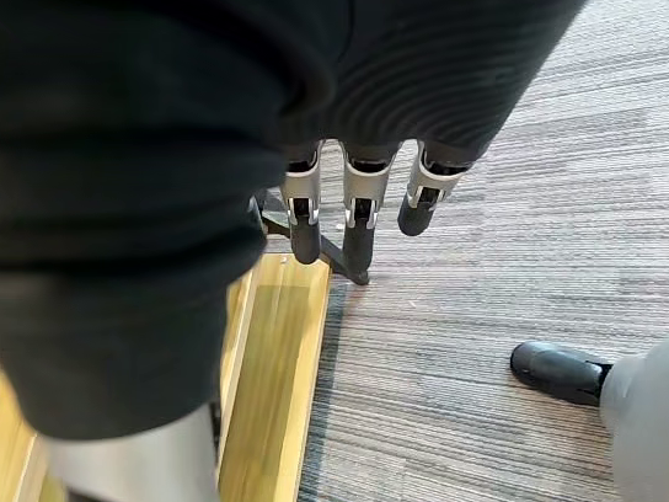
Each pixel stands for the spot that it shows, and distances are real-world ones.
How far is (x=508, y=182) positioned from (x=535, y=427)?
0.364 meters

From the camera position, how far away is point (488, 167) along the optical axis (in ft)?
2.064

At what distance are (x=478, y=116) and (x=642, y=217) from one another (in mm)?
585

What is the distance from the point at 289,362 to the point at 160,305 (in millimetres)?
534

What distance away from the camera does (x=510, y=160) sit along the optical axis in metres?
0.617

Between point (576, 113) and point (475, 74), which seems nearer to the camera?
point (475, 74)

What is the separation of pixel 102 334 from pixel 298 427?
0.543 m

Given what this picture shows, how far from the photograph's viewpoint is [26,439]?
0.251 metres

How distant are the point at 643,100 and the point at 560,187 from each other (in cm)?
16.8

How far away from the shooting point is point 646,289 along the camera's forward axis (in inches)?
19.15

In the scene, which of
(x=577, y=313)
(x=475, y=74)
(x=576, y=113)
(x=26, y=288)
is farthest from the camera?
(x=576, y=113)

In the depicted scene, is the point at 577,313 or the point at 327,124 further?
the point at 577,313

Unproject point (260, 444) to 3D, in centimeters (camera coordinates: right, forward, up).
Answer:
(-11.0, 53.0, -28.4)

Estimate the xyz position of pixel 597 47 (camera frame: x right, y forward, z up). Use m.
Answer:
(0.415, 0.614, 0.321)

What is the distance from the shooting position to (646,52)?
57.9cm

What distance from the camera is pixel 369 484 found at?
0.553m

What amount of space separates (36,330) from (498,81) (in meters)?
0.077

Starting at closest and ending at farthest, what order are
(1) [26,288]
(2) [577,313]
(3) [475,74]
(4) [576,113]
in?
(1) [26,288]
(3) [475,74]
(2) [577,313]
(4) [576,113]

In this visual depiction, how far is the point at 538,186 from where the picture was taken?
58.5 centimetres

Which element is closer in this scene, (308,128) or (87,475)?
(87,475)

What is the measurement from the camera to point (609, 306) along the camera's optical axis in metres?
0.498

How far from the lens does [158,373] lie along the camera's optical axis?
1.95 inches

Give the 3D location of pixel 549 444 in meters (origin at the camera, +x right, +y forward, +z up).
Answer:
(0.279, 0.476, -0.252)
